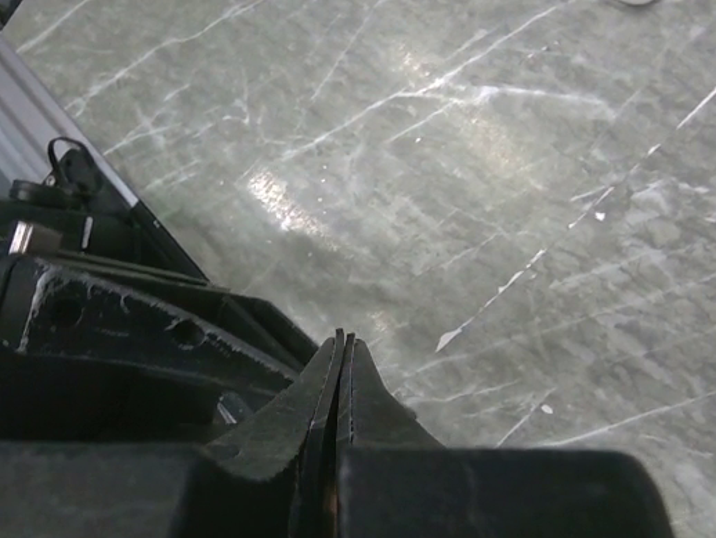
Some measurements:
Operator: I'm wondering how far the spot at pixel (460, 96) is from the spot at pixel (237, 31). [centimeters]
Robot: 19.8 centimeters
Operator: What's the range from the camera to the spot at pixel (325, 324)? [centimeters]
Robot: 43.7 centimeters
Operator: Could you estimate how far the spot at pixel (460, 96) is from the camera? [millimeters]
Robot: 407 millimeters
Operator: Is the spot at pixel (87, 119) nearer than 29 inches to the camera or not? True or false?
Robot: true
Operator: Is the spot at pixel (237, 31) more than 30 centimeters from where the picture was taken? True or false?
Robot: true
